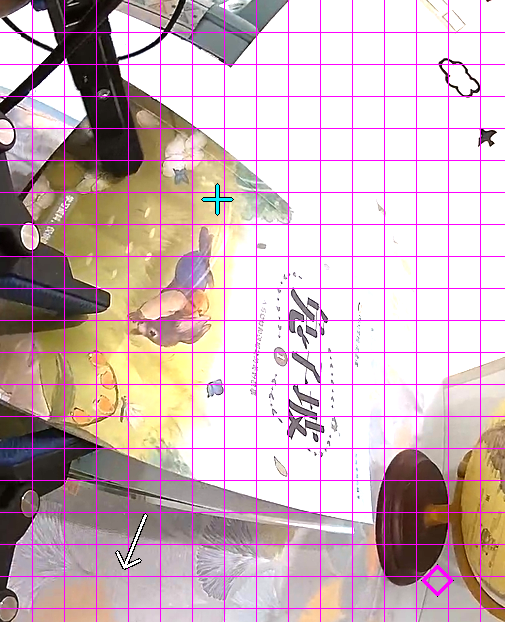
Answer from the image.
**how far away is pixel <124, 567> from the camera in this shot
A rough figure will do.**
I'd say 13 cm.

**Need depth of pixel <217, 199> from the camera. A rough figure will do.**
That's 18 cm.

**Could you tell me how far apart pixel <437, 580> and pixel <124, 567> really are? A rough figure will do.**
My estimate is 37 cm.

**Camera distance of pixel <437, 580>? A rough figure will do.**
Approximately 28 cm.

